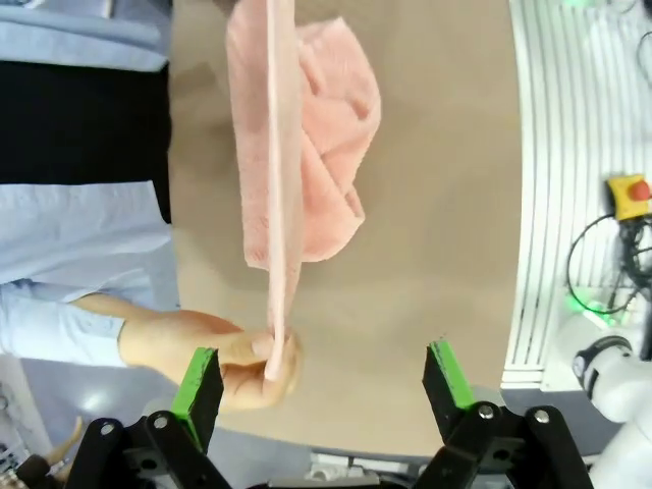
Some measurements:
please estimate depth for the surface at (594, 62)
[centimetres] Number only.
53
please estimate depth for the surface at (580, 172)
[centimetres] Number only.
59
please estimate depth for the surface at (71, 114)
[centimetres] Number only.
43
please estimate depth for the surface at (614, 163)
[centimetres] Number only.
57
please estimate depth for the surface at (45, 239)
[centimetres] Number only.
41
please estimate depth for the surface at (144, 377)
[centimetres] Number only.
190
